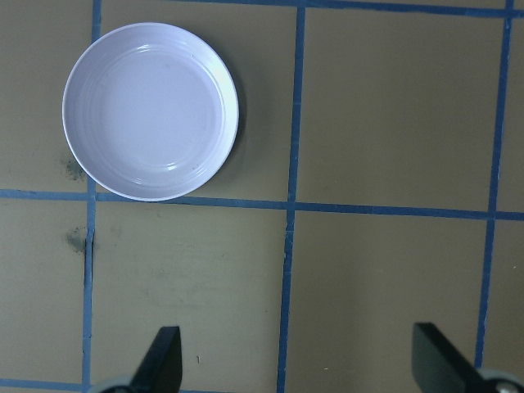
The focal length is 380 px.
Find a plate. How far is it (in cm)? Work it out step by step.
Position in the image: (150, 104)
Edges: (150, 23), (150, 200)
Apparent span = 200 - 23 = 177 px
Real span ~ 19.8 cm
Depth = focal length * real span / apparent span = 380 * 19.8 / 177 = 42.5 cm
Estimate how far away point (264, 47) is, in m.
0.45
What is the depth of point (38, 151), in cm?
45.2
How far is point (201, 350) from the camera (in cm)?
46.3
